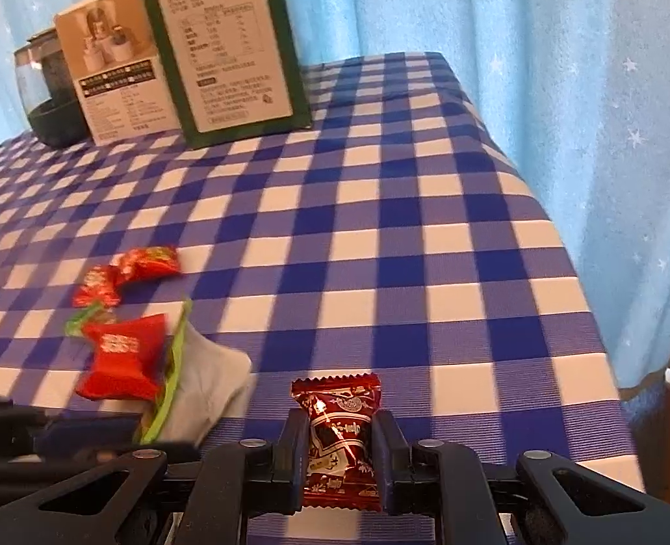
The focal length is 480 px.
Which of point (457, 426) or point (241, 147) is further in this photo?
point (241, 147)

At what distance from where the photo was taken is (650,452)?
854 mm

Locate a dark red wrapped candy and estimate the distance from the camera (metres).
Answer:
[340, 406], 0.142 metres

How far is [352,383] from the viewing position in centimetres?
14.9

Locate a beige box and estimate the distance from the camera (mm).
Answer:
[113, 71], 485 mm

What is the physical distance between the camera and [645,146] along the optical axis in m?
0.592

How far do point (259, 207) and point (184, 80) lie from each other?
0.564 feet

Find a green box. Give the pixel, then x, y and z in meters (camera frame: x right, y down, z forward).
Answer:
(224, 50), at (-0.097, -0.198, 0.393)

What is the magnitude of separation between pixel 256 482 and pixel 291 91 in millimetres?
390

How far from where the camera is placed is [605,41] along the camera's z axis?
53.9 centimetres

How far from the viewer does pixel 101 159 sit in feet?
1.644

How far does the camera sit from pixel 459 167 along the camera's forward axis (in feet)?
1.105

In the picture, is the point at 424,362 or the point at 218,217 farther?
the point at 218,217

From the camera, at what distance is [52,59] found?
0.534 m

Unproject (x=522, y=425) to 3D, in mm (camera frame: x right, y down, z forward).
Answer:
(77, 62, 181)

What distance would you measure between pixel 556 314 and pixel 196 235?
0.238 metres

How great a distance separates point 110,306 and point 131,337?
0.217ft

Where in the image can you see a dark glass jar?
(45, 95)

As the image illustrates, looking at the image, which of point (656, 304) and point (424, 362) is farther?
point (656, 304)

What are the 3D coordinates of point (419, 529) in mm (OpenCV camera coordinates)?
(31, 92, 156)

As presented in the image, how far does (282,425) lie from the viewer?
8.01 inches
